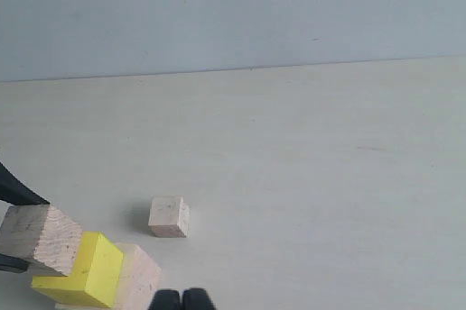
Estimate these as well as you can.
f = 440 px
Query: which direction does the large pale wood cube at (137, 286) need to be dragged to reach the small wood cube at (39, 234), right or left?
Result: Left.
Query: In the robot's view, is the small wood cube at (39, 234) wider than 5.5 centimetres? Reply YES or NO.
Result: YES.
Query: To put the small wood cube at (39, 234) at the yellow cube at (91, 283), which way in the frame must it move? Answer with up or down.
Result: Down.
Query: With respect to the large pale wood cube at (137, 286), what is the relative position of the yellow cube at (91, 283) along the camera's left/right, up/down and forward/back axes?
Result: Left by 3.8 centimetres / up by 1.6 centimetres / back by 6.6 centimetres.
